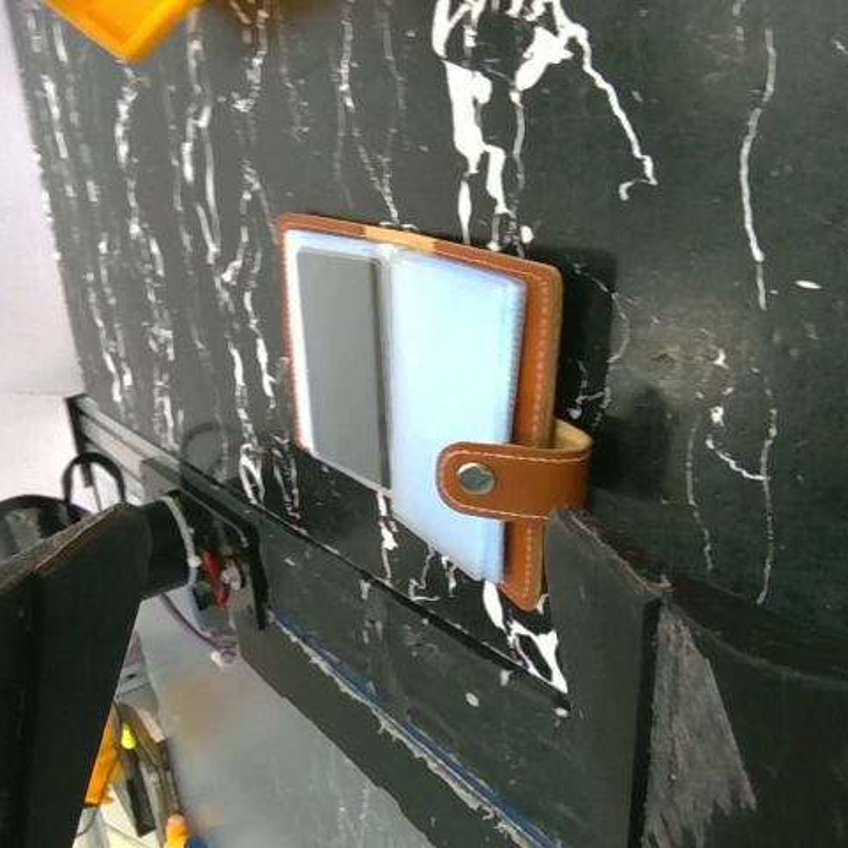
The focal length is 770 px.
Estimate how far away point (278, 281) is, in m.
0.35
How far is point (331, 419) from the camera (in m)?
0.31
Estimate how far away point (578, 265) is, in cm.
20.1
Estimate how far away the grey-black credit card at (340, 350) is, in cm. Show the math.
Physical size ≈ 8.7 cm
Opposite edges: (336, 253), (345, 470)
Apparent size = sqrt((345 - 336)^2 + (470 - 253)^2) = 217 px
Distance from the camera = focal length * physical size / apparent size = 770 * 8.7 / 217 = 30.9 cm
